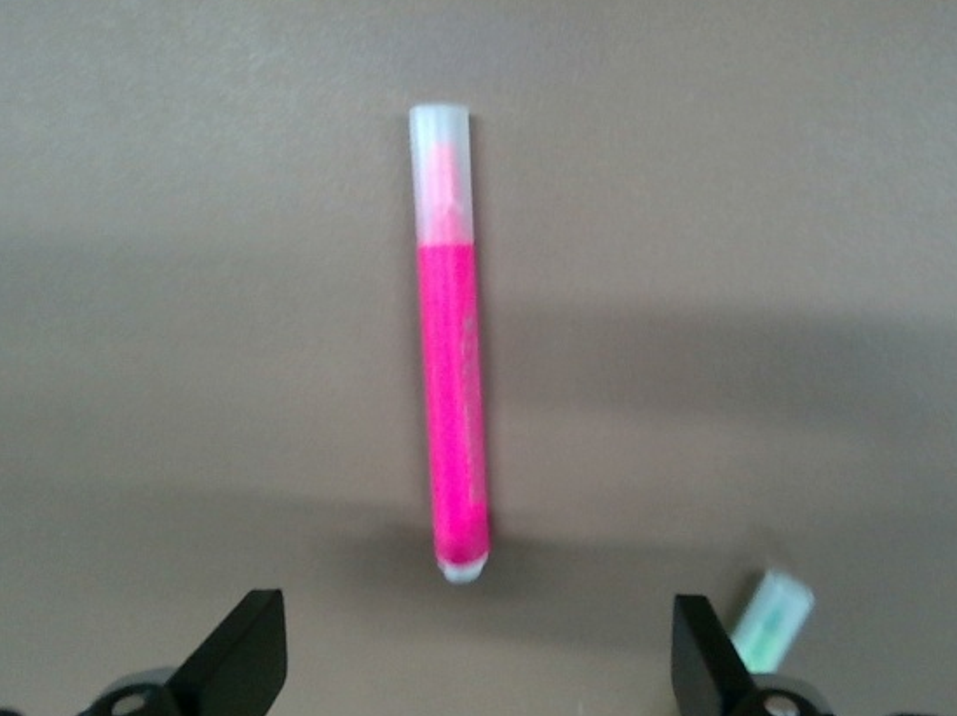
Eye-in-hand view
> In the wrist camera image, what side-to-side and up-down translation aligns the tool tip with the magenta-pink pen at column 440, row 128?
12 mm to the left / 119 mm up
> How far does the hand have to reach forward to get level with the magenta-pink pen at column 440, row 128?
approx. 23 mm
